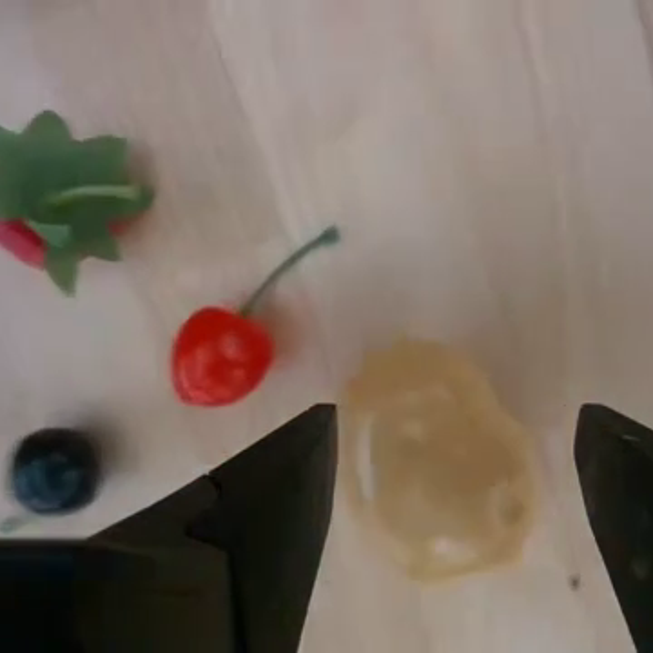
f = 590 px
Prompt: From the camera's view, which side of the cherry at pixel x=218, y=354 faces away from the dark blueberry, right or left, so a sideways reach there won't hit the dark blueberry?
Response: Right.

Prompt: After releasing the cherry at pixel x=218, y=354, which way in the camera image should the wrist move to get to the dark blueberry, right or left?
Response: Left.

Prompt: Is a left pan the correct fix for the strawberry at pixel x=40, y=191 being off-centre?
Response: Yes.

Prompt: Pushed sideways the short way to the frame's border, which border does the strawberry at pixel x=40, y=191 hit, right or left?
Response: Left.

